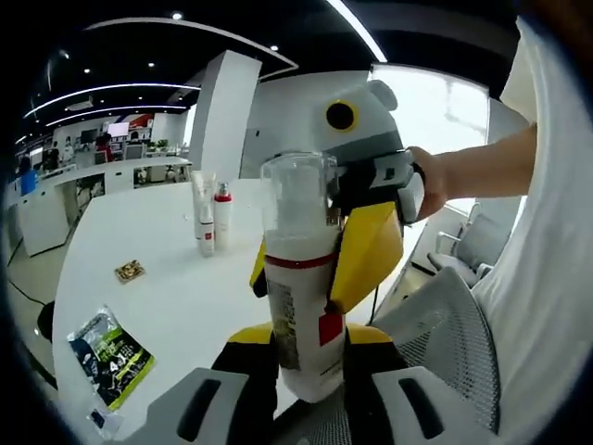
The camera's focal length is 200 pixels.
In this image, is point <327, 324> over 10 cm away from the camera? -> no
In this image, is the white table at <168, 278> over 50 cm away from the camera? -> no
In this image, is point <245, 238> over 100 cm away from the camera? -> no
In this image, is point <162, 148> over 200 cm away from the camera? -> yes
